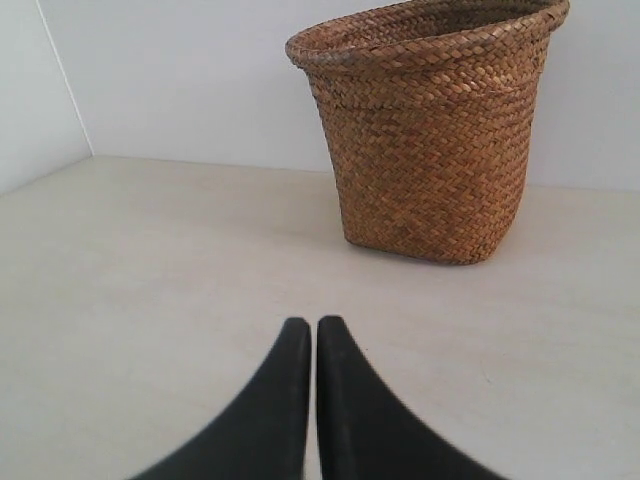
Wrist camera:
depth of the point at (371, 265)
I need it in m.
0.539 metres
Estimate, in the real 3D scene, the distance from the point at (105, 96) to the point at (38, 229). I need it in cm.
32.8 centimetres
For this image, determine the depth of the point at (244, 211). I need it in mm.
726 millimetres
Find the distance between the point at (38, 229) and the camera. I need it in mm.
784 millimetres
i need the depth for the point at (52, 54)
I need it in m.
0.984 metres
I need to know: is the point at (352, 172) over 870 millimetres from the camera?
no
